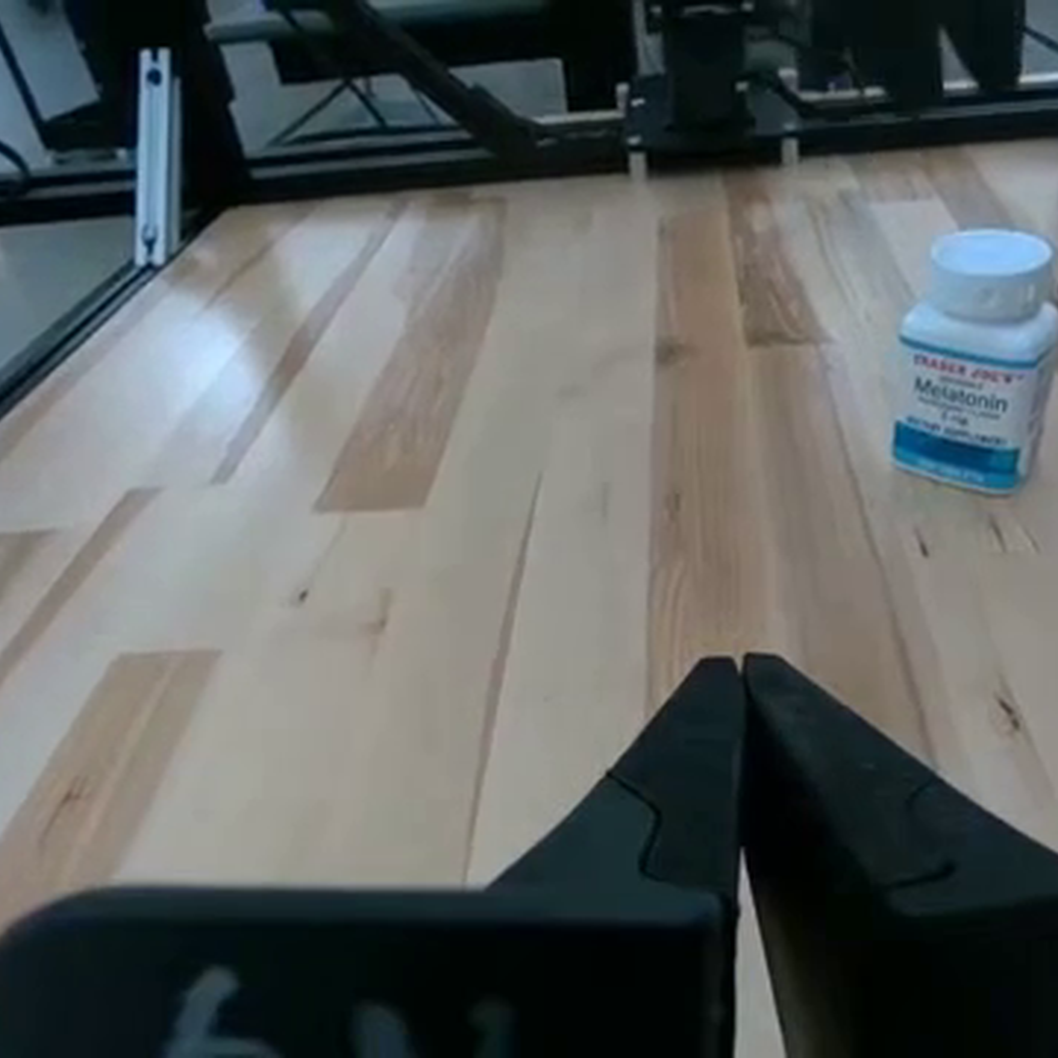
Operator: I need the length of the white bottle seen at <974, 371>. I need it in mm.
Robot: 88 mm
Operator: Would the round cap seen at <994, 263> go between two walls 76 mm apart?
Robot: Yes
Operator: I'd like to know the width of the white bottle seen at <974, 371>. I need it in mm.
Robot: 51 mm
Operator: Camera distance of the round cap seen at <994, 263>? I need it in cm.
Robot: 30.6 cm
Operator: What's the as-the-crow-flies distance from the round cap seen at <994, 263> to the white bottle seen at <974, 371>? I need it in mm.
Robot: 35 mm
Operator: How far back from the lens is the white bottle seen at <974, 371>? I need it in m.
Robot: 0.320 m
